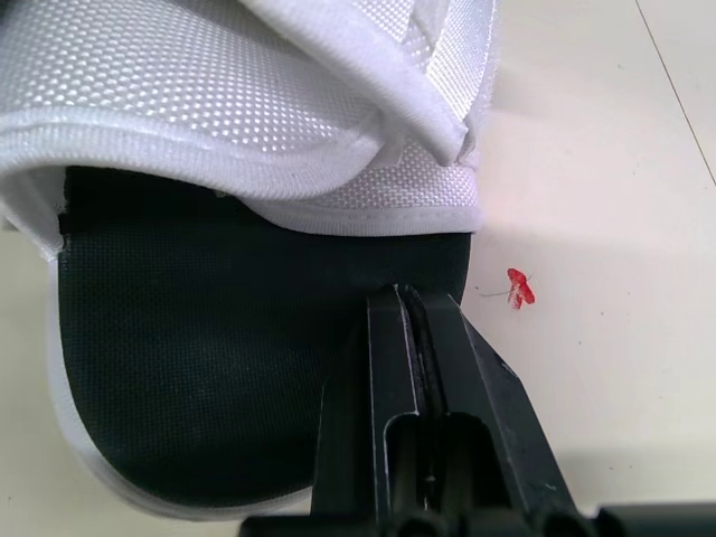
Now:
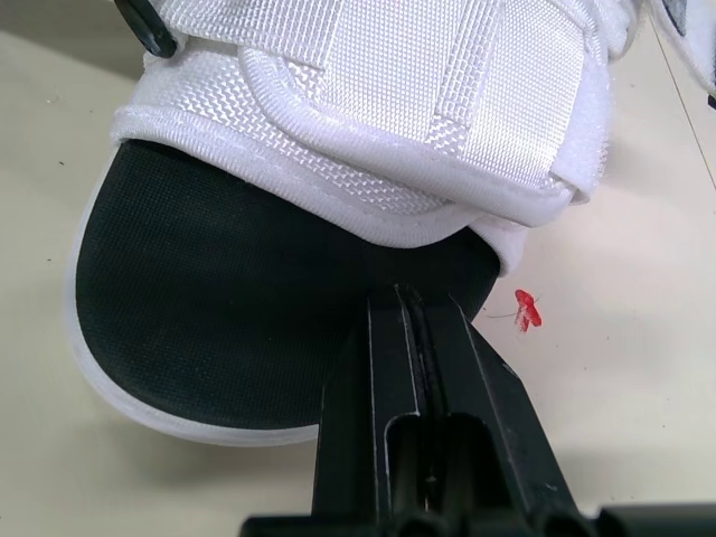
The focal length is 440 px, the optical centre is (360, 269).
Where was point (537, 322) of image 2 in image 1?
[530, 300]
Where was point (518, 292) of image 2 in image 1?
[510, 271]
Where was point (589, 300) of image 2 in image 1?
[583, 277]
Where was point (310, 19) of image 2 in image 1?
out of view
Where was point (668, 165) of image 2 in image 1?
[660, 141]
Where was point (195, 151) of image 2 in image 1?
moved
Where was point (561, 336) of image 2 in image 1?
[555, 314]
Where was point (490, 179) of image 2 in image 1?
moved
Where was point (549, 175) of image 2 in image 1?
moved
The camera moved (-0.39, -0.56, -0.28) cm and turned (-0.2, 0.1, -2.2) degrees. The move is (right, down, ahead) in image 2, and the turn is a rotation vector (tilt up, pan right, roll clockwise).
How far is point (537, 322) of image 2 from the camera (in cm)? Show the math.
In image 1: (530, 300)
Lens distortion: small
Corrected for the turn = (530, 300) rotated by (0.2, -0.1, 2.2) degrees = (528, 305)
Disparity in y = 305 - 322 = -17 px
Pixels from centre = 305 - 269 = 36 px
Depth = (focal length * move down - pixels from centre * move ahead) / disparity = (440 * (-0.56) - 36 * (-0.28)) / (-17) = (-246.4 - (-10.08)) / (-17) = -236.32 / (-17) = 13.9 cm
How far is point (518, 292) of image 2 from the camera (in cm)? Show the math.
In image 1: (510, 271)
Lens distortion: small
Corrected for the turn = (510, 271) rotated by (0.2, -0.1, 2.2) degrees = (509, 275)
Disparity in y = 275 - 292 = -17 px
Pixels from centre = 275 - 269 = 6 px
Depth = (focal length * move down - pixels from centre * move ahead) / disparity = (440 * (-0.56) - 6 * (-0.28)) / (-17) = (-246.4 - (-1.68)) / (-17) = -244.72 / (-17) = 14.4 cm
